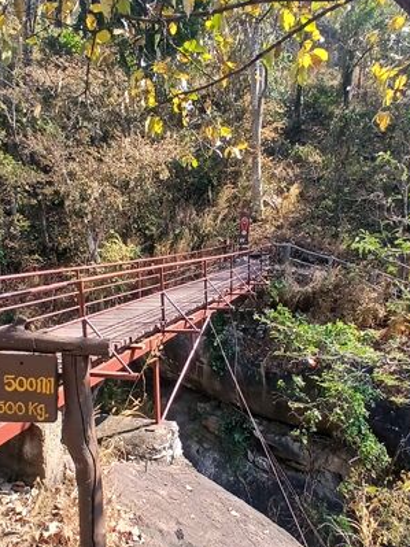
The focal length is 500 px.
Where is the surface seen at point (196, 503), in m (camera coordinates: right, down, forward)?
(-0.08, 2.33, 4.87)

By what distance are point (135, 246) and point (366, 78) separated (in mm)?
13248

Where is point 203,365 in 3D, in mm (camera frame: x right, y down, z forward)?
(-29, 1820, 9757)

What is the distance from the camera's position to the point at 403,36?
1396cm

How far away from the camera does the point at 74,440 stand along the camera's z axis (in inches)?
93.9

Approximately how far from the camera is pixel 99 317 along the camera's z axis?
7.49m

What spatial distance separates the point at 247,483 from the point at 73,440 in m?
6.84

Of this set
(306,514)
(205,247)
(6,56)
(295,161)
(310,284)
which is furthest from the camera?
(295,161)

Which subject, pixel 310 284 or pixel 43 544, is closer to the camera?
pixel 43 544

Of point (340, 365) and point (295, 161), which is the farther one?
point (295, 161)

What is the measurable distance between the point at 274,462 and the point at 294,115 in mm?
15318

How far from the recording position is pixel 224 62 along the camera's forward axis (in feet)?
9.18

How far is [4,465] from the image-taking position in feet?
13.2

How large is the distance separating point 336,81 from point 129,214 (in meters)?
13.0

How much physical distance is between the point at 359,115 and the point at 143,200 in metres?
8.74

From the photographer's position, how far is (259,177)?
1538 cm

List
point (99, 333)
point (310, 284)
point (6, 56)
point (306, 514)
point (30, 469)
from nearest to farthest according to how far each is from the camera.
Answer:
point (6, 56)
point (30, 469)
point (99, 333)
point (306, 514)
point (310, 284)

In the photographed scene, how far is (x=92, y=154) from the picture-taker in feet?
39.6

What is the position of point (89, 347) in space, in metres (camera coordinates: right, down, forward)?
(-0.55, 0.35, 2.33)

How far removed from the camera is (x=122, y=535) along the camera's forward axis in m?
3.63

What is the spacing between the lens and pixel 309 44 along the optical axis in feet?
8.59

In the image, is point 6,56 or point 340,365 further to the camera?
point 340,365

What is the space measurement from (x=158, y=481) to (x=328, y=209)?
11.5m
